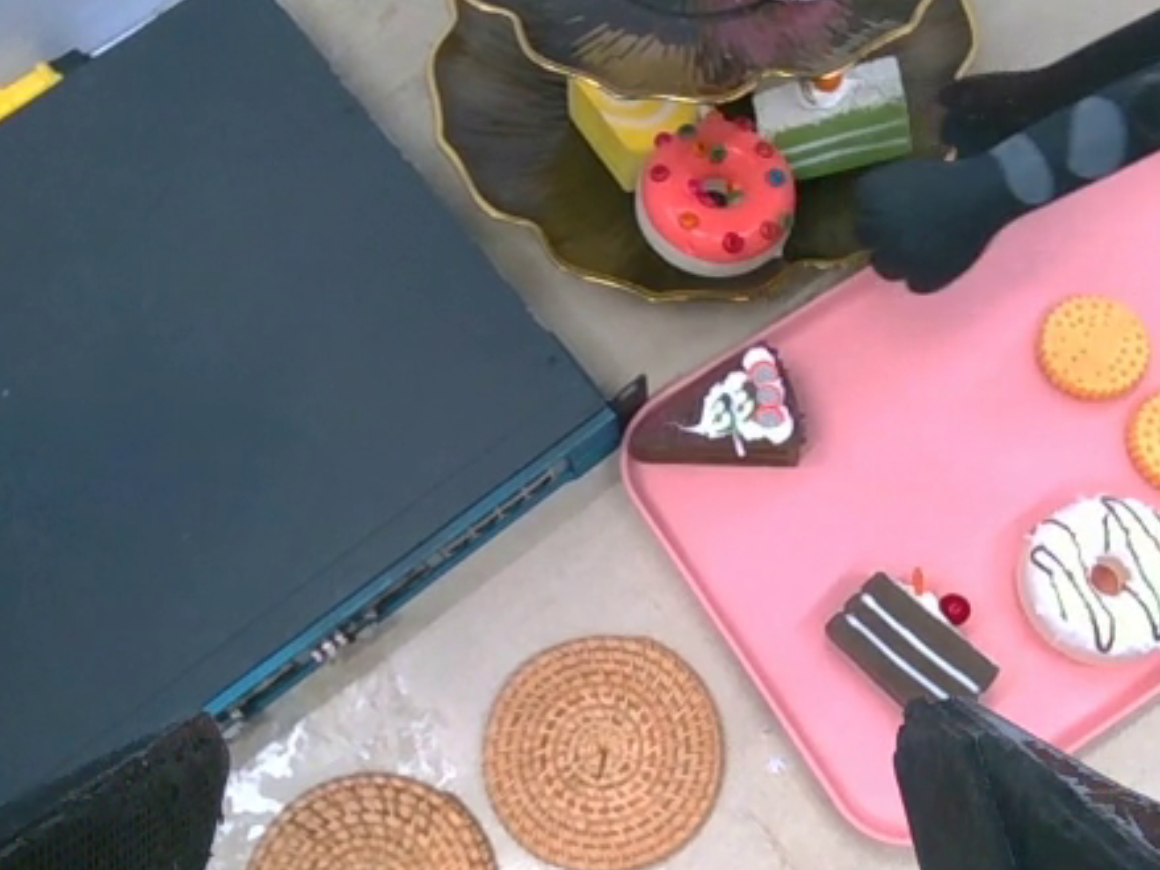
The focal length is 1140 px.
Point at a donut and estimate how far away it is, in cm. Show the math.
Pixel: (718, 175)
Opposite edges: (645, 168), (790, 230)
Size in the image = sqrt((790 - 645)^2 + (230 - 168)^2) = 158 px
True size ≈ 6.7 cm
Depth = focal length * true size / size in the image = 1140 * 6.7 / 158 = 48.3 cm
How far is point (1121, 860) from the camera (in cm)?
8.9
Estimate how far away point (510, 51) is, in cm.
52.9
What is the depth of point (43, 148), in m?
0.514
